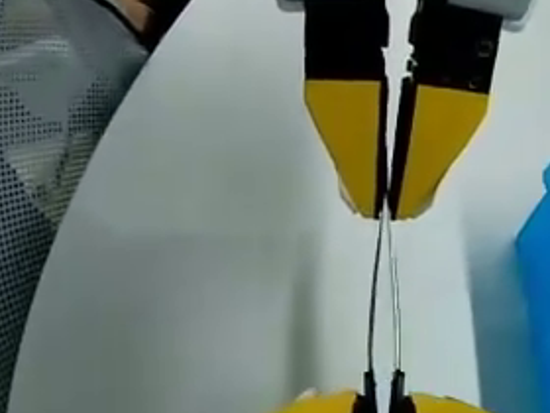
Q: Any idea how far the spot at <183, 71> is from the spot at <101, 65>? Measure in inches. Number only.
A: 2.4
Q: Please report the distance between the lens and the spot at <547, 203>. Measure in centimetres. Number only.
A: 14.9
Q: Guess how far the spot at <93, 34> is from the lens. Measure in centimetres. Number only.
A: 24.5
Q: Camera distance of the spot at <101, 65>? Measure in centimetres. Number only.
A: 25.5
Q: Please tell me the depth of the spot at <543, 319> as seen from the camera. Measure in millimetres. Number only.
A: 145
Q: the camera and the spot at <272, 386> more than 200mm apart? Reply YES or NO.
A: NO
